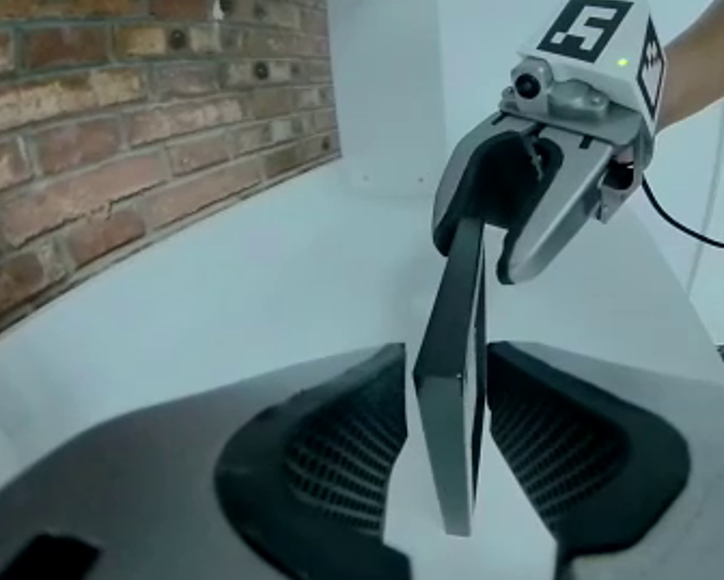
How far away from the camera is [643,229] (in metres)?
0.378

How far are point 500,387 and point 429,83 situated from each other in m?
0.589

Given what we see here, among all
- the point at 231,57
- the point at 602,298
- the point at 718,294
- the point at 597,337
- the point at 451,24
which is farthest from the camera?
the point at 718,294

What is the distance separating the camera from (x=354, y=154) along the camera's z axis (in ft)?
2.199

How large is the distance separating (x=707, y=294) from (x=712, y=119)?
1.834 ft

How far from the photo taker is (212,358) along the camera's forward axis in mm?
345

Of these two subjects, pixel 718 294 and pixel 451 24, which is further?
pixel 718 294

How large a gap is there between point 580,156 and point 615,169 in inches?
1.88

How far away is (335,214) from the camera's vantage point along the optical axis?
1.986 ft

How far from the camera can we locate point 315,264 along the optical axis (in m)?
0.471

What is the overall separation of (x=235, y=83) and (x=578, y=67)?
0.560m

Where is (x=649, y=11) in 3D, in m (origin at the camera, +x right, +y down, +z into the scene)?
(0.157, -0.149, 0.090)

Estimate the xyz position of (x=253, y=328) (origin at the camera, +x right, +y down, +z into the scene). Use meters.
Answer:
(-0.120, 0.045, 0.379)

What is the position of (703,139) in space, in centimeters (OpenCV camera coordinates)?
(85.4, -32.6, 47.2)

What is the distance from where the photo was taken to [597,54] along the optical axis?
117mm

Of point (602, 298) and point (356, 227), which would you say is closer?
point (602, 298)

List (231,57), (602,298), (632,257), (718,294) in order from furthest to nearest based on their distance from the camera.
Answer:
(718,294) → (231,57) → (632,257) → (602,298)

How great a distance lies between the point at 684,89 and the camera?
143mm

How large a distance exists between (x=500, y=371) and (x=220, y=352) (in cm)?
32.2

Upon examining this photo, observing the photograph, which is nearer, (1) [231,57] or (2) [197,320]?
(2) [197,320]

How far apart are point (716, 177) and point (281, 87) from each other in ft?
3.666

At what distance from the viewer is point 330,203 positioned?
0.639m

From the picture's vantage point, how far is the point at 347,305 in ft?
1.276
